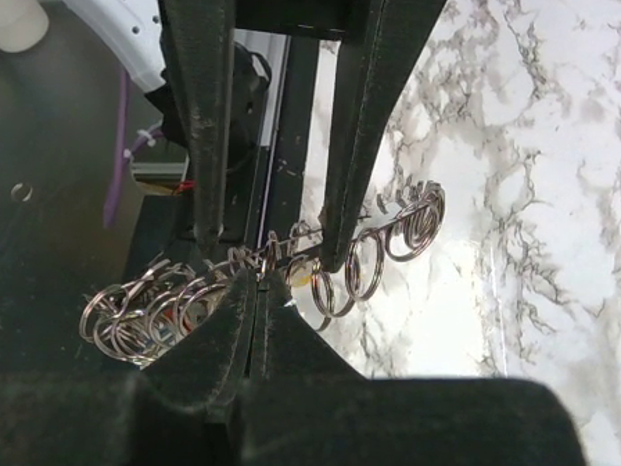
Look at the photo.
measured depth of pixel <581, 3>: 58.6cm
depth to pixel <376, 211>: 51.2cm
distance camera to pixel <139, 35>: 40.3cm
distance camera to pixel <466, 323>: 45.7cm
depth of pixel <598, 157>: 50.5cm
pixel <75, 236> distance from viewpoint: 54.5cm
